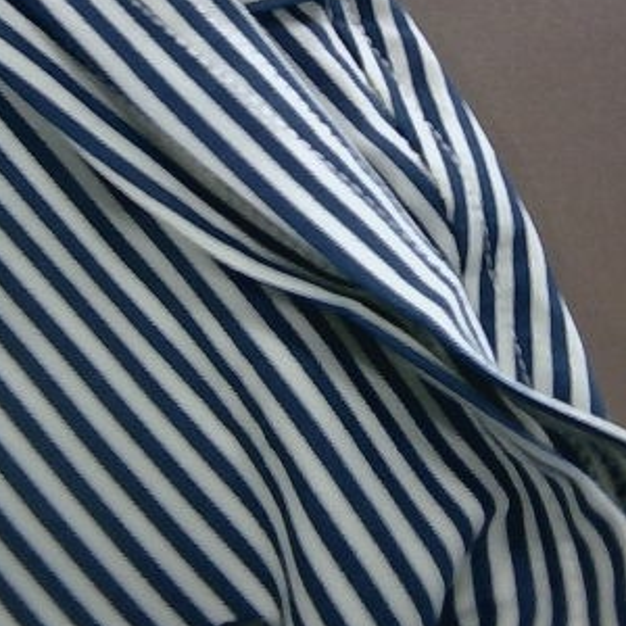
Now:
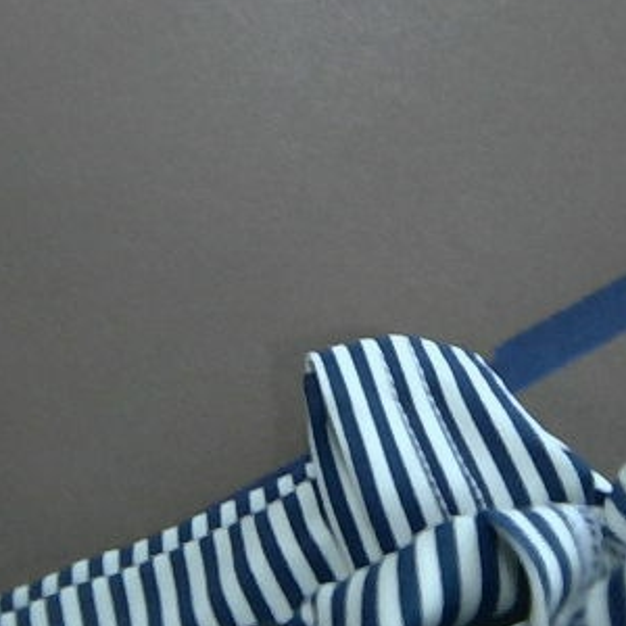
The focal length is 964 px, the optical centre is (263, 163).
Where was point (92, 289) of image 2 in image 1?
out of view
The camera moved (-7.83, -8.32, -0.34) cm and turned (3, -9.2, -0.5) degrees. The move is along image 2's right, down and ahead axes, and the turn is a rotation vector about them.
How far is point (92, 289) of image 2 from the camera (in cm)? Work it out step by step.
Same point in image 1: out of view, so can't triangulate
Depth by eye: about 21.2 cm
